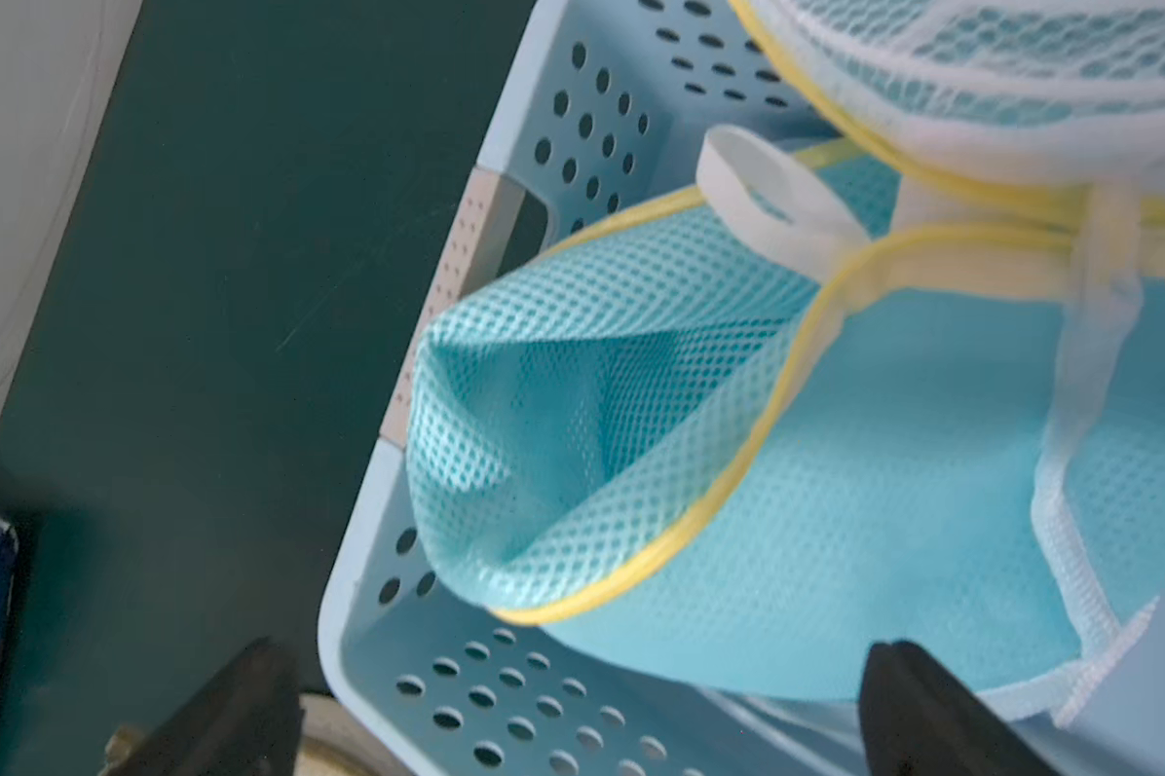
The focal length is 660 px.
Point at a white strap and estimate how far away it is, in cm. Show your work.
Position in the image: (805, 232)
Opposite edges: (705, 135), (839, 269)
Size in pixels = sqrt((839 - 705)^2 + (269 - 135)^2) = 190 px
True size: about 3.5 cm
Distance from the camera = focal length * true size / size in pixels = 660 * 3.5 / 190 = 12.2 cm
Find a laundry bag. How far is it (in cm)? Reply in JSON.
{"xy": [856, 483], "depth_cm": 15.1}
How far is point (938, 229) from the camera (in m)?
0.118
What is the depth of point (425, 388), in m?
0.155
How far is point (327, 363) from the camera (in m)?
0.326
